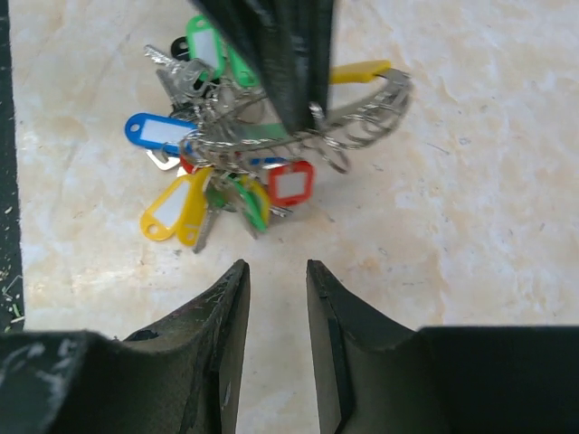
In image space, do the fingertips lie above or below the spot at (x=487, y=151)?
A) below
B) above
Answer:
A
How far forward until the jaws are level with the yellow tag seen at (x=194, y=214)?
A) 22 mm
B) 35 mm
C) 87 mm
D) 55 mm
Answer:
D
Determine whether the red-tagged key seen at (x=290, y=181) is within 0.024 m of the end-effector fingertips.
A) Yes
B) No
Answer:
B
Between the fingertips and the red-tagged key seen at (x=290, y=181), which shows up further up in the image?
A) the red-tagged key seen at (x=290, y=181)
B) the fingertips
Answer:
A
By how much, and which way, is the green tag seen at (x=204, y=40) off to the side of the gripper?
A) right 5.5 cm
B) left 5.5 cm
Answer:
B
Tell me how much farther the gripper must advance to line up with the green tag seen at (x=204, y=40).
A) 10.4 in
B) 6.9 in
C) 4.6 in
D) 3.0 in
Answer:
B
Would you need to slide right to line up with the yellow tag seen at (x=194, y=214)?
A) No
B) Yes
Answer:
A
